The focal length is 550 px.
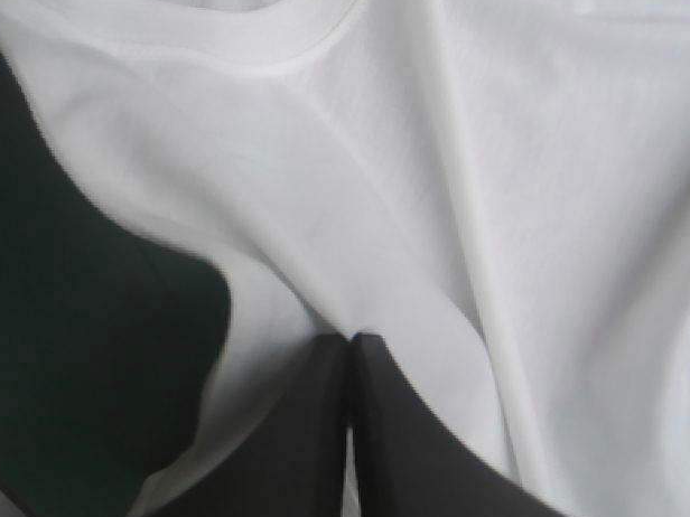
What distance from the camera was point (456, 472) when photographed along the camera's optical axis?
0.071 meters

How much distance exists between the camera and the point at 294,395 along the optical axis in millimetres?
92

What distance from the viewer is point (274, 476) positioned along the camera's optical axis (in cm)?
7.0

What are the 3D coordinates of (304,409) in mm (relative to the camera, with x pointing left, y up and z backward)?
(6, -24, -89)

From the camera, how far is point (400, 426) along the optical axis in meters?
0.083

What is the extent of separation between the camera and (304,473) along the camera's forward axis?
0.071 meters

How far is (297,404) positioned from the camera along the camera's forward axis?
9.1 centimetres

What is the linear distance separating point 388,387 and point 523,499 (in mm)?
34

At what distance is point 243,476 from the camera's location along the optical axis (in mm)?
70

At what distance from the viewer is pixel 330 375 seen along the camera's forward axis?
101 mm

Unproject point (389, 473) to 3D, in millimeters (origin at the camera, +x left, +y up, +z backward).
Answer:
(-6, -27, -72)

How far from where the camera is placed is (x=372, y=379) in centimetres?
9.8

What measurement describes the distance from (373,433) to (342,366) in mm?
25

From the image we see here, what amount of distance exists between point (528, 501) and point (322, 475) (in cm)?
2.5

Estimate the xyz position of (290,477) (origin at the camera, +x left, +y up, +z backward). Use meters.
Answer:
(0.007, -0.027, -0.070)
